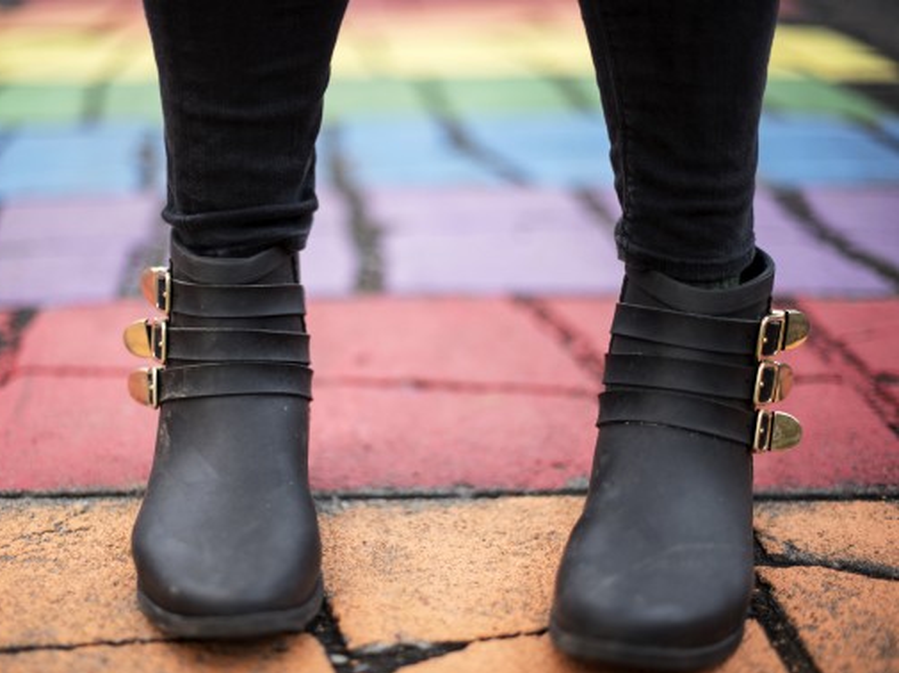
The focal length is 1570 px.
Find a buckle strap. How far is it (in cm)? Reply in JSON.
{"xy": [712, 330], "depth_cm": 83.8}
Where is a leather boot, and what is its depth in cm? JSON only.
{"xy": [675, 472], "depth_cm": 83.8}
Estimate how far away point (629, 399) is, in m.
0.856
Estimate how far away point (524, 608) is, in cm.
84.5
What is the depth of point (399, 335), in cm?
115.1
